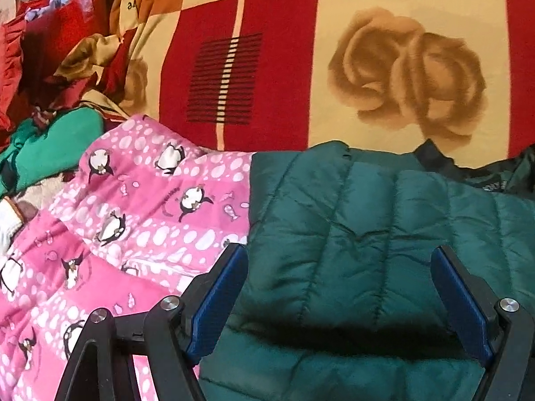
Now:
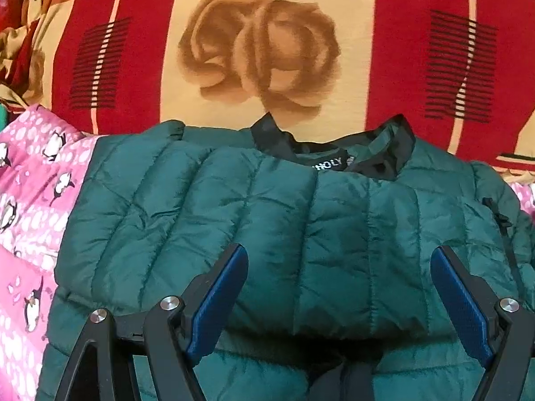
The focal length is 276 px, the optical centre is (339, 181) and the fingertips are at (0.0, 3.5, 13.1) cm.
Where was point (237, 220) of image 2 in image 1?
[450, 237]
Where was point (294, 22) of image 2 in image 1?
[446, 56]
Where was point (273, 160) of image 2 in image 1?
[456, 183]
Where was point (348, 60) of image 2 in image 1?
[492, 93]
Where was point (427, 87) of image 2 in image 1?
out of view
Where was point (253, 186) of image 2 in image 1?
[451, 207]
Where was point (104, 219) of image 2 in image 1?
[302, 239]
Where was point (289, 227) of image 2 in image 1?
[492, 241]
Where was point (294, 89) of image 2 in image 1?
[450, 118]
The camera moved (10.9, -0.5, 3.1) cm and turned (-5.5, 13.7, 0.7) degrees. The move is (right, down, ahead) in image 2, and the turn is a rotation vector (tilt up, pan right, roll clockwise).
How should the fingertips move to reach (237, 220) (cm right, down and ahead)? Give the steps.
Match in image 1: (450, 237)
Lens distortion: too large to triangulate
Depth ~ 18.7 cm
Right of the camera ~ -7.3 cm
Down from the camera ~ 2.8 cm
Offset = (right, down, depth) - fingertips = (-7.3, 2.8, 18.7) - (0.0, 3.5, 13.1) = (-7.3, -0.7, 5.6) cm
Would closing now pinch that exact spot? no
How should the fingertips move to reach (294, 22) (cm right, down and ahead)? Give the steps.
Match in image 1: (446, 56)
Lens distortion: too large to triangulate
Depth ~ 27.7 cm
Right of the camera ~ -5.1 cm
Down from the camera ~ -18.2 cm
Offset = (right, down, depth) - fingertips = (-5.1, -18.2, 27.7) - (0.0, 3.5, 13.1) = (-5.1, -21.7, 14.6) cm
Would closing now pinch that exact spot? no
